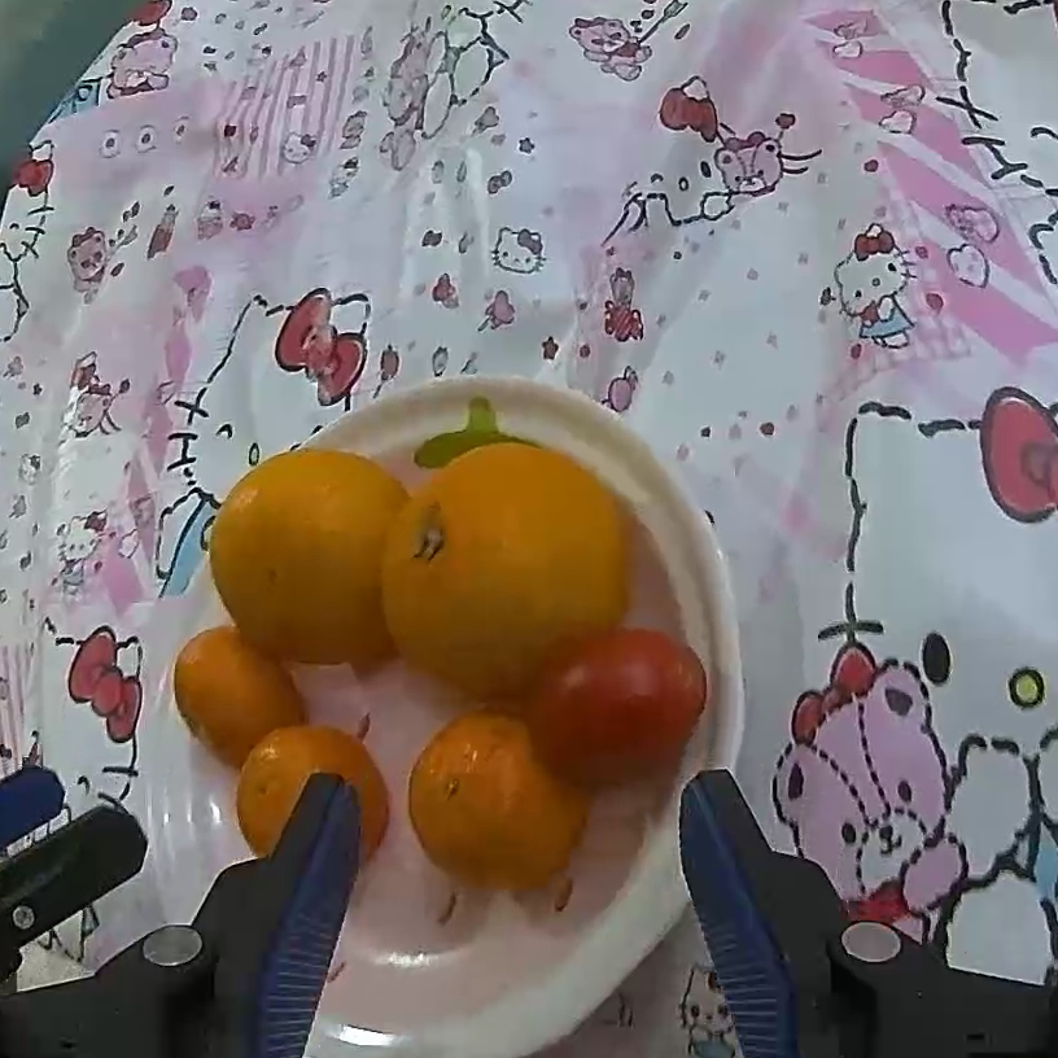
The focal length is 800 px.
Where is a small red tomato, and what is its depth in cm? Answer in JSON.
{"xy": [616, 708], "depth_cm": 15.7}
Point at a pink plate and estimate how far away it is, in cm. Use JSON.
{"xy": [451, 983], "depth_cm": 18.3}
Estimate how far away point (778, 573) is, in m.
0.174
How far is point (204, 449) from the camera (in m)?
0.304
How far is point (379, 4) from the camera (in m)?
0.343
